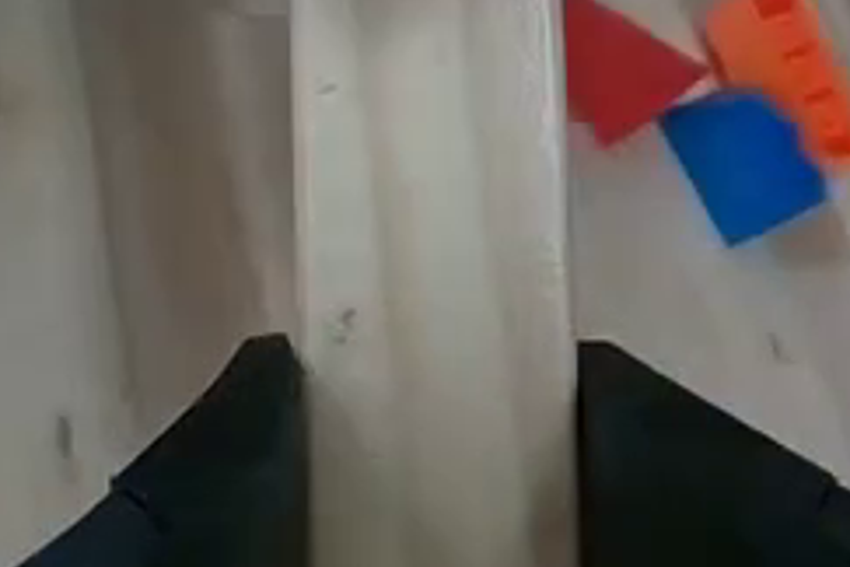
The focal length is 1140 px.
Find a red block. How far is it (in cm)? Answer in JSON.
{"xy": [631, 75], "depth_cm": 32.8}
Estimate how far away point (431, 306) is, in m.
0.095
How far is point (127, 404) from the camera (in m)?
0.227
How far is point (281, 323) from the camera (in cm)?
25.3
